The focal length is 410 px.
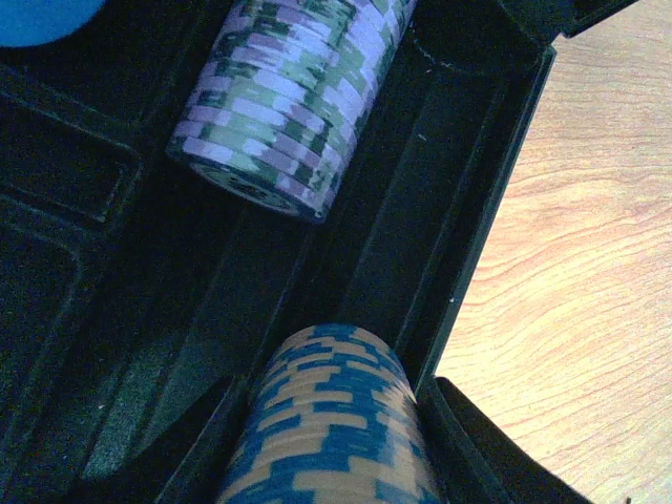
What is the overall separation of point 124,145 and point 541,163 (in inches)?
6.95

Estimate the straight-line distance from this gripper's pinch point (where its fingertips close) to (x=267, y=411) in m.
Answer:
0.023

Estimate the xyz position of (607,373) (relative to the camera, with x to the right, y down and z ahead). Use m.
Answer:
(0.169, 0.073, 0.249)

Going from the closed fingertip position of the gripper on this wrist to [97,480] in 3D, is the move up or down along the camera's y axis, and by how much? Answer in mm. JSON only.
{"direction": "down", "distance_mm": 25}

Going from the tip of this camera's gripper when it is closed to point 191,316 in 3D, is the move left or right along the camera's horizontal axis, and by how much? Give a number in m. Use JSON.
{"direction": "left", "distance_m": 0.040}

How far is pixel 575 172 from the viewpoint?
204 millimetres

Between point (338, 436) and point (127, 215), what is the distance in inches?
2.54

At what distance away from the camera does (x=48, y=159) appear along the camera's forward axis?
87 mm

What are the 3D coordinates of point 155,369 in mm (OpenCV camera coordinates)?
(-48, 31, 111)

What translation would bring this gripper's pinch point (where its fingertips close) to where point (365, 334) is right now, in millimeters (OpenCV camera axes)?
(8, -14, 7)

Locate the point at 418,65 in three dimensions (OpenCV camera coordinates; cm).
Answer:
(3.0, -6.5, 14.0)

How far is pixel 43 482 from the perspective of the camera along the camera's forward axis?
99 mm

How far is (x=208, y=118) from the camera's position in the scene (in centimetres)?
8.2

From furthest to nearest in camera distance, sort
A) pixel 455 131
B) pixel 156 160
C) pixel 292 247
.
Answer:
pixel 455 131 > pixel 292 247 > pixel 156 160

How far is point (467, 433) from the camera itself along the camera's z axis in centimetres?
6.6

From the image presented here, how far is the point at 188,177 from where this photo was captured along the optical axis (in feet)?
0.349

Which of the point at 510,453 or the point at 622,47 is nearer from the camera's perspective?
the point at 510,453

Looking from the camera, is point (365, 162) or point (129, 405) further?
point (365, 162)

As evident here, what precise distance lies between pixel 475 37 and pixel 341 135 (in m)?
0.073

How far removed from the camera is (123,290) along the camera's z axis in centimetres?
10.0

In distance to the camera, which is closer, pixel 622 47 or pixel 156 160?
pixel 156 160

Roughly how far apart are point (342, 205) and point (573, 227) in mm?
144

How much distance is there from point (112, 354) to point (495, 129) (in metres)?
0.133

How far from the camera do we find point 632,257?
9.61 inches

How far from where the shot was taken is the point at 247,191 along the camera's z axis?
0.101m

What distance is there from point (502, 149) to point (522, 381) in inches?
5.14

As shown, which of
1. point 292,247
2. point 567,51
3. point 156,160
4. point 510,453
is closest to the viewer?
point 510,453
